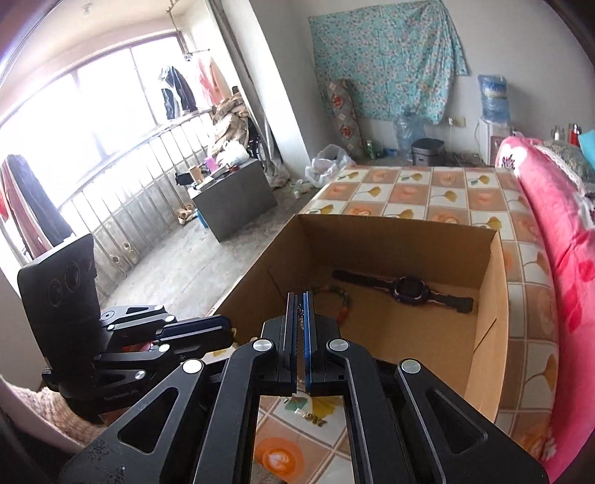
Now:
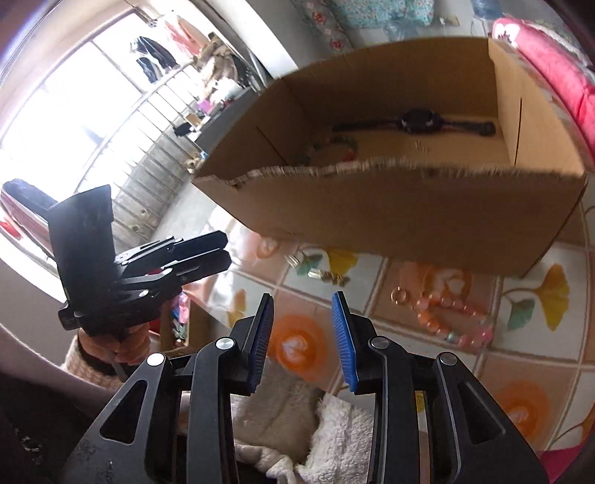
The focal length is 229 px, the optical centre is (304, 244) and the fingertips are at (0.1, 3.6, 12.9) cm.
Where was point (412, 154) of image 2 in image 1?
[396, 328]
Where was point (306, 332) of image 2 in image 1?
[288, 451]
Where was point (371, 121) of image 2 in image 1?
[369, 278]
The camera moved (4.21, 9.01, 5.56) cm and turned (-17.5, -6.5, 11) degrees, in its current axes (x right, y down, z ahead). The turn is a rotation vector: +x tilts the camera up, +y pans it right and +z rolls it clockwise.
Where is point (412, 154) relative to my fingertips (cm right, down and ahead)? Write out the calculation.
Same point in image 1: (396, 328)
Lens distortion: too large to triangulate
Depth by eye ≈ 20.5 cm
Right of the camera ≈ 11.3 cm
Down from the camera ≈ -9.4 cm
From the fingertips = (right, down, depth) − fingertips = (11.3, -9.4, 20.5) − (0.1, 3.6, 12.9) = (11.2, -13.0, 7.6) cm
Between the fingers? no
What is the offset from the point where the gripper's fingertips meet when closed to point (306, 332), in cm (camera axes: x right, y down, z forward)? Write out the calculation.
Same point in image 1: (288, 451)
Lens distortion: too large to triangulate
Depth by eye ≈ 17.4 cm
Right of the camera ≈ 0.2 cm
Down from the camera ≈ 7.1 cm
From the fingertips = (right, down, depth) − fingertips = (0.2, 7.1, 17.4) − (0.1, 3.6, 12.9) = (0.1, 3.5, 4.5) cm
Between the fingers? no
